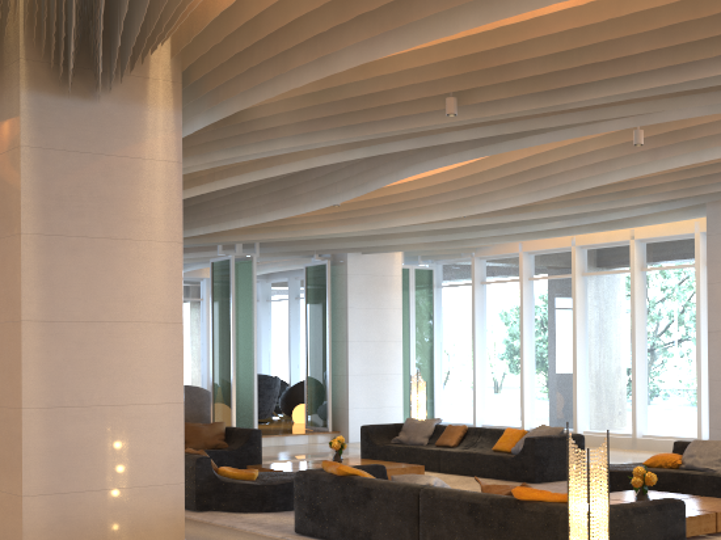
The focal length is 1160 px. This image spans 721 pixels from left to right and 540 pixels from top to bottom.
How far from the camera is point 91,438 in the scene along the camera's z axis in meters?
8.73

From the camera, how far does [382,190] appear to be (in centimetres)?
1640

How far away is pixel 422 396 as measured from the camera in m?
18.0

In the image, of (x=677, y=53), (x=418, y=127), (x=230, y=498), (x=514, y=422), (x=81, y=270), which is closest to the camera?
(x=677, y=53)

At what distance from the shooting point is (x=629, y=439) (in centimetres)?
1895

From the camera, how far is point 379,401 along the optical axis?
2189cm

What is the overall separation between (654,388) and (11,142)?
504 inches

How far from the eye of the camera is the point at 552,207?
1581 centimetres

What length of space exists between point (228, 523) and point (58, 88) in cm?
450

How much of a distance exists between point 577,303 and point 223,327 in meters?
6.30

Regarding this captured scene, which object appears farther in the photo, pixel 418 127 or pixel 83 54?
pixel 418 127

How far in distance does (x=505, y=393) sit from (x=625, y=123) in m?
12.7

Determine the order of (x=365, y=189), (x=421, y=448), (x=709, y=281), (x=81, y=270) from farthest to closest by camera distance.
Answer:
(x=421, y=448)
(x=709, y=281)
(x=365, y=189)
(x=81, y=270)

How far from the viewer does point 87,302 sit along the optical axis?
8.79m

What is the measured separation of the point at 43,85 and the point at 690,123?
229 inches

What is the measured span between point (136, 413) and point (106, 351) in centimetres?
52

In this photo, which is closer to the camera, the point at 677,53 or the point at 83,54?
the point at 677,53

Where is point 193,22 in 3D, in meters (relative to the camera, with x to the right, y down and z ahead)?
(-1.19, -1.78, 8.66)

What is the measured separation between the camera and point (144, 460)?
8947 mm

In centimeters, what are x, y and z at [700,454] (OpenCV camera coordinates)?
(370, 200, 1232)

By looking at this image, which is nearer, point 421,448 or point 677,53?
point 677,53

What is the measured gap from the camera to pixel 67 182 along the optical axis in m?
8.77

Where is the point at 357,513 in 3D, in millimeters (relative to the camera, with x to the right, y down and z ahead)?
(-28, 2003, 9510)
